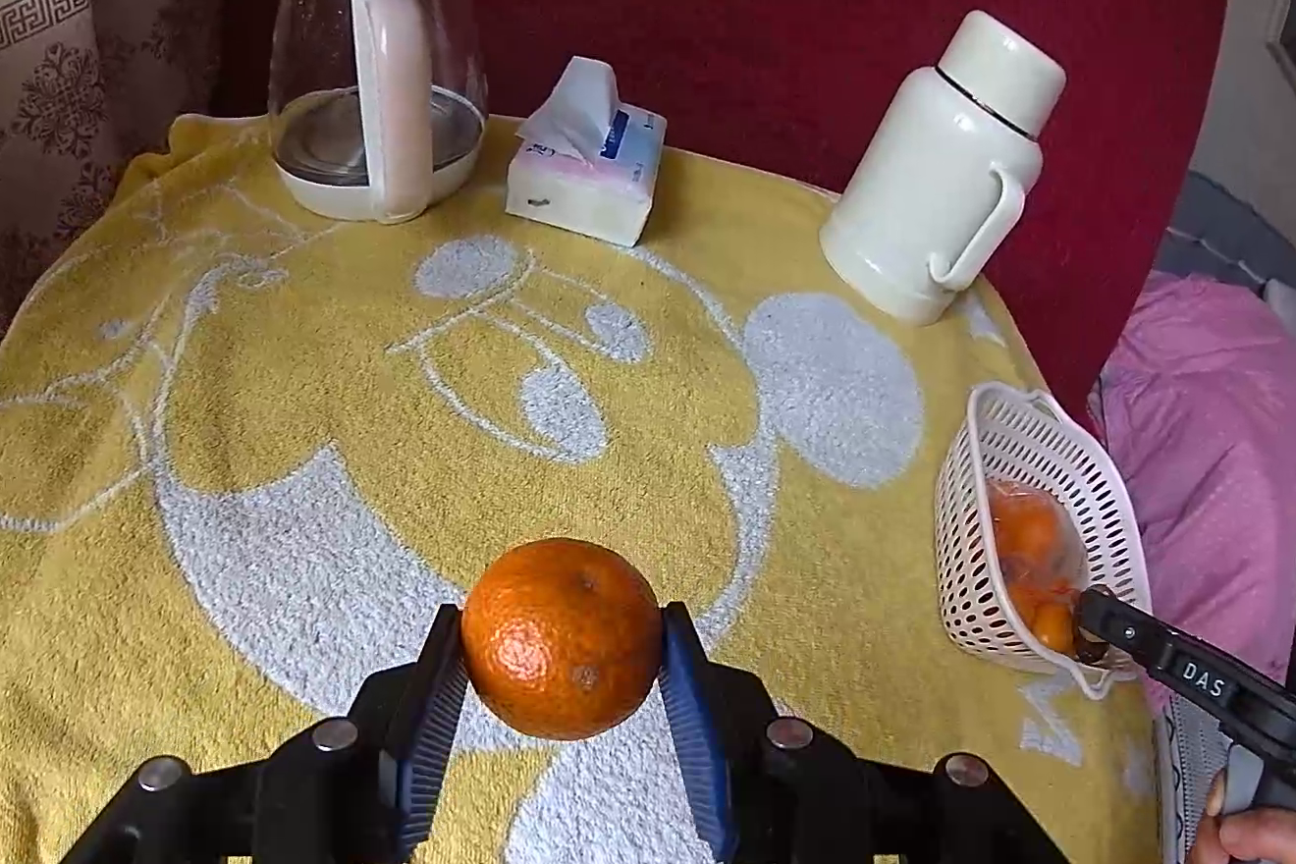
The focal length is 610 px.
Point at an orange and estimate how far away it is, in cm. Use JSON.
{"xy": [559, 625], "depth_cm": 10.0}
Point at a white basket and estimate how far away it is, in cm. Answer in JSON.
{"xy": [1017, 435], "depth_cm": 29.4}
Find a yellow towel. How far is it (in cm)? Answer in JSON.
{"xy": [253, 431], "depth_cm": 26.5}
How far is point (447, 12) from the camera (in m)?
0.29
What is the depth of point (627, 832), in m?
0.20
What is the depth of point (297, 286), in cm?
31.4
